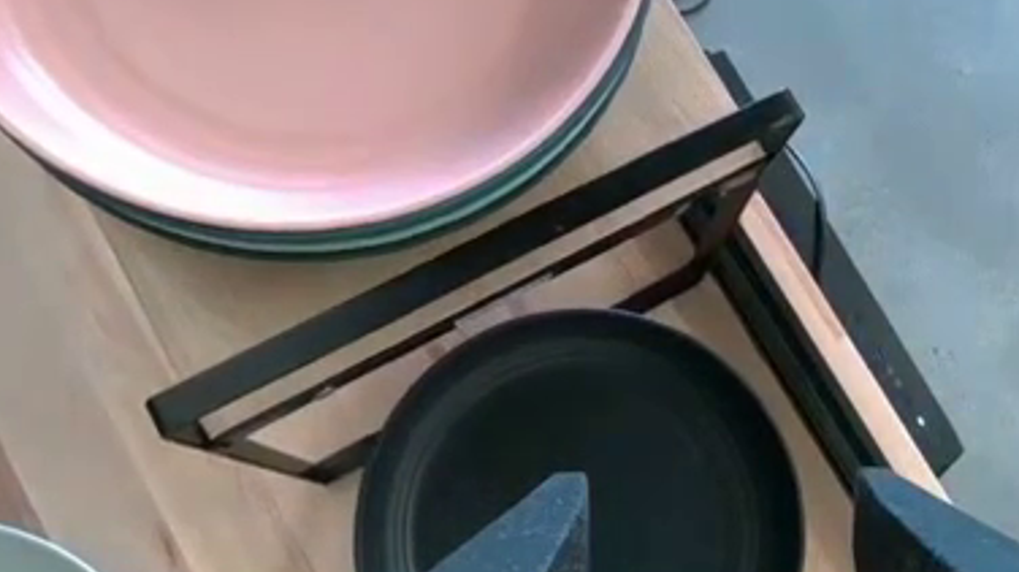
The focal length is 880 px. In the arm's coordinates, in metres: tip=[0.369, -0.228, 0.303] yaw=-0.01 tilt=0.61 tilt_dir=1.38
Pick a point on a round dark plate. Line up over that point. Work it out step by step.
Round dark plate: at (578, 389)
Where the gripper would land: (584, 558)
Offset right in the image ≈ -0.005 m
Offset up in the image ≈ 0.077 m
Image right, in the arm's axes = (cos(yaw), sin(yaw)) = (cos(-0.01), sin(-0.01)) = (1.000, -0.010)
Image up, in the arm's axes = (-sin(yaw), cos(yaw)) = (0.010, 1.000)
Move = offset right * image right + offset up * image up = -0.005 * (1.000, -0.010) + 0.077 * (0.010, 1.000) = (-0.004, 0.077) m
Goal = tip + move = (0.369, -0.228) + (-0.004, 0.077) = (0.365, -0.151) m
Length of the move = sqrt((-0.004)^2 + 0.077^2) = 0.077 m
Lined up before the move (within 0.02 m)? 0.077 >= 0.02, so no
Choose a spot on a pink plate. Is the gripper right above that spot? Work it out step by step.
Pink plate: at (283, 47)
Where the gripper would land: (584, 558)
Offset right in the image ≈ -0.104 m
Offset up in the image ≈ 0.148 m
Image right, in the arm's axes = (cos(yaw), sin(yaw)) = (cos(-0.01), sin(-0.01)) = (1.000, -0.010)
Image up, in the arm's axes = (-sin(yaw), cos(yaw)) = (0.010, 1.000)
Move = offset right * image right + offset up * image up = -0.104 * (1.000, -0.010) + 0.148 * (0.010, 1.000) = (-0.103, 0.149) m
Goal = tip + move = (0.369, -0.228) + (-0.103, 0.149) = (0.266, -0.079) m
Length of the move = sqrt((-0.103)^2 + 0.149^2) = 0.181 m
Lined up (within 0.02 m)? 0.181 >= 0.02, so no
